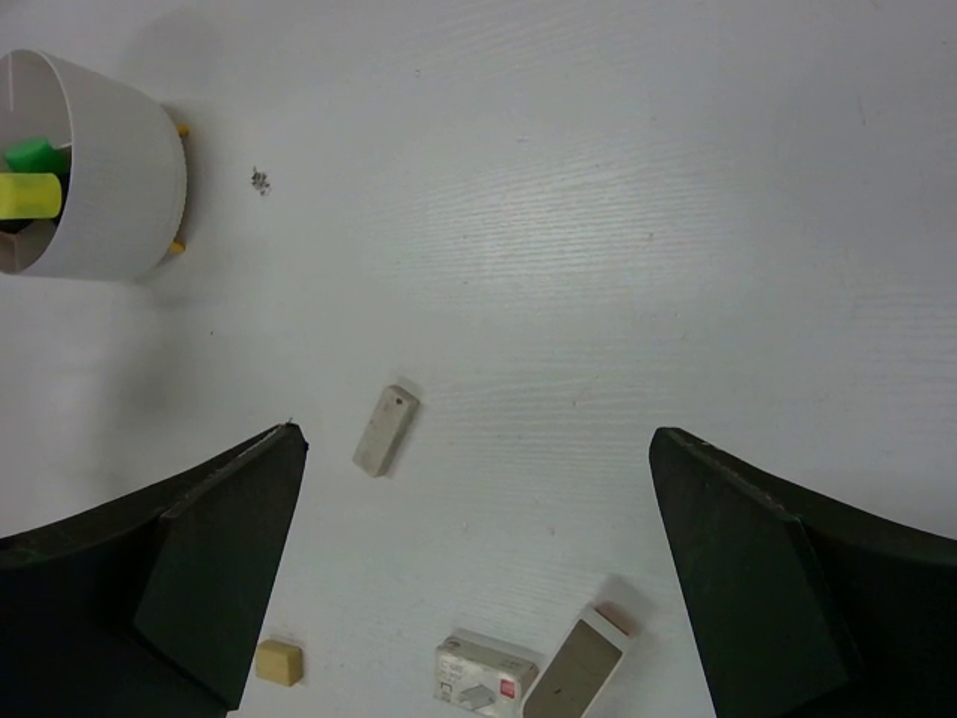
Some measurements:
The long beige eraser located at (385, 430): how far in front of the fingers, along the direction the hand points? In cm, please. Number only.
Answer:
11.2
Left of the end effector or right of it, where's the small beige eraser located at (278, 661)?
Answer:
left
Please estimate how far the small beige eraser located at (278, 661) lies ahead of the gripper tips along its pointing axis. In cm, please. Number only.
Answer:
1.9
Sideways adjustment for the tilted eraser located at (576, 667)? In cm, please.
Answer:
4.7 right
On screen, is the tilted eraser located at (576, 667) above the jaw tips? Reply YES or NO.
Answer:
NO
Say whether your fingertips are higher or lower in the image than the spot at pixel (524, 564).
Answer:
higher
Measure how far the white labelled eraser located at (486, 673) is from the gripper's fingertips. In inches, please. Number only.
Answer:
8.6
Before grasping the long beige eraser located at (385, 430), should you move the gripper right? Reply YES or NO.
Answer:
NO
